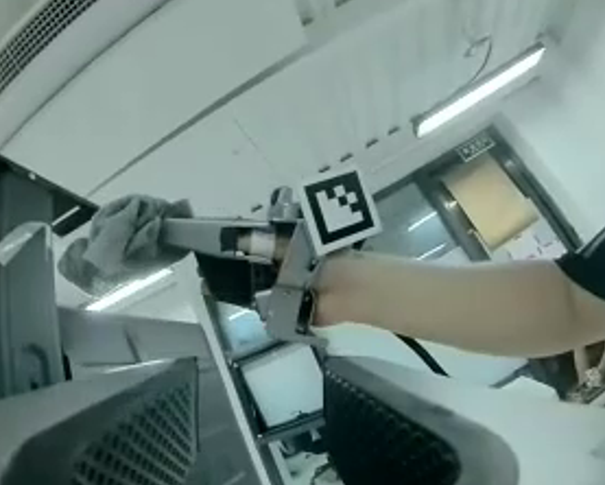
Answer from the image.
The distance separating the spot at [5, 335] and the cloth located at [114, 237] is roughly 14.5 centimeters.
Looking at the cloth located at [114, 237] and the spot at [108, 1], the camera sits closer to the cloth located at [114, 237].
The spot at [75, 119] and the spot at [429, 267] differ in depth, and the closer of them is the spot at [429, 267].
Seen from the camera, the spot at [95, 129] lies at a depth of 116.5 centimeters.
As the crow flies, the spot at [95, 129] to the spot at [75, 119] is 10.3 centimeters.
Along the camera's viewing axis, the spot at [217, 108] is 153.0 centimeters out.
